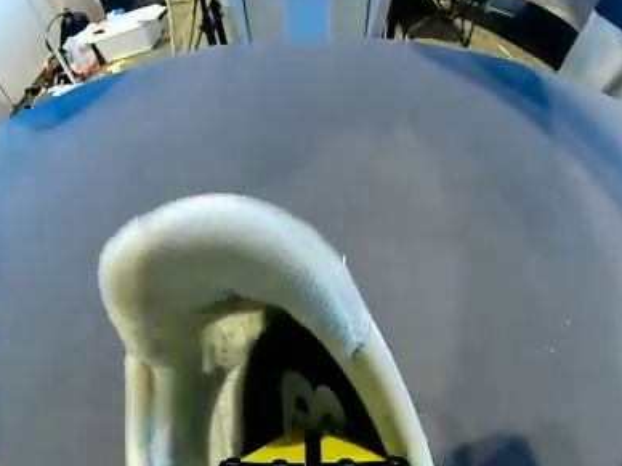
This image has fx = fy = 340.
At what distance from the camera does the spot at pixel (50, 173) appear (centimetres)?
Roughly 22.6 cm
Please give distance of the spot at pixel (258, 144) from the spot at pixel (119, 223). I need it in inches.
Roughly 4.1 in
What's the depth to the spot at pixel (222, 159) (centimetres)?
Roughly 21.5 cm
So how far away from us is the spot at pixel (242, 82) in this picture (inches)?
Roughly 10.1 in
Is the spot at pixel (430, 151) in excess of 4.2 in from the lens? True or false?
True
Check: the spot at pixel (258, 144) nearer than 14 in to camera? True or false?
True
